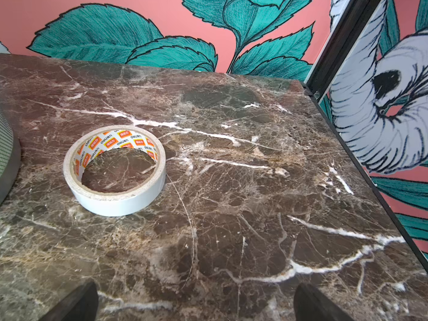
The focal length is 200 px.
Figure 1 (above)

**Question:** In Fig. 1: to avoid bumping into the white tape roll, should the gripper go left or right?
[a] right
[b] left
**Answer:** [a] right

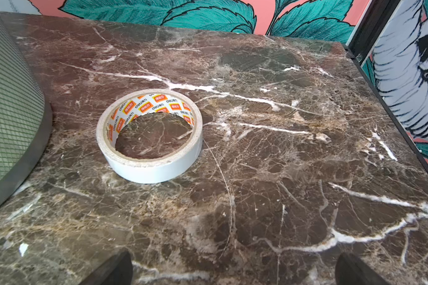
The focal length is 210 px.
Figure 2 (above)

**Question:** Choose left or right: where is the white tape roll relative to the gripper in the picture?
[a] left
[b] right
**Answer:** [a] left

